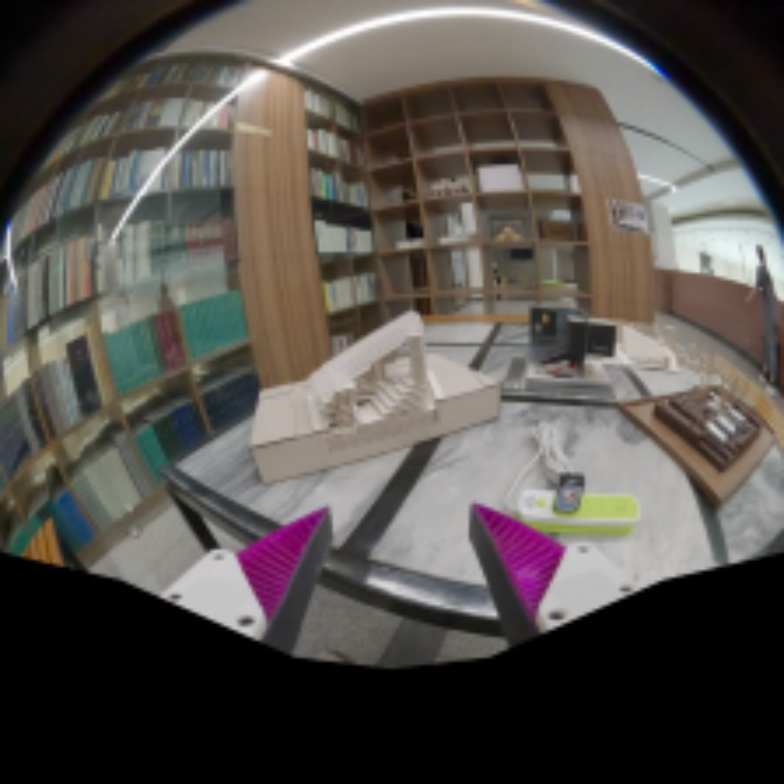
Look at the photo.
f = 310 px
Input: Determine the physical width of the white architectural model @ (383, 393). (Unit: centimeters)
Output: approximately 21.7cm
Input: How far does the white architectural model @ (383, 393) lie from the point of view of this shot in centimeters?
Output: approximately 65.5cm
